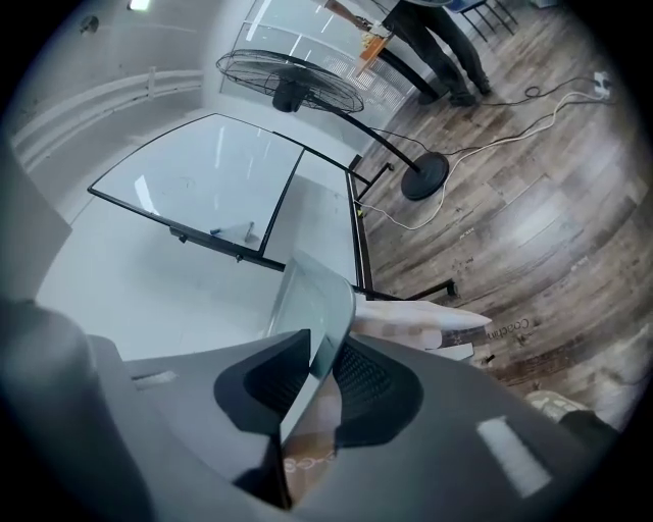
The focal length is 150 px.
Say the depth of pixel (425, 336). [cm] 26.6 cm
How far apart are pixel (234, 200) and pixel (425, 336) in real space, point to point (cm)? 75.1 cm
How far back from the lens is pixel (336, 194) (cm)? 157.5 cm
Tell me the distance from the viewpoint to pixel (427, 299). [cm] 70.2 cm
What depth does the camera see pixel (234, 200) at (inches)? 21.7 in
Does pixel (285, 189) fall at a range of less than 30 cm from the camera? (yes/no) no
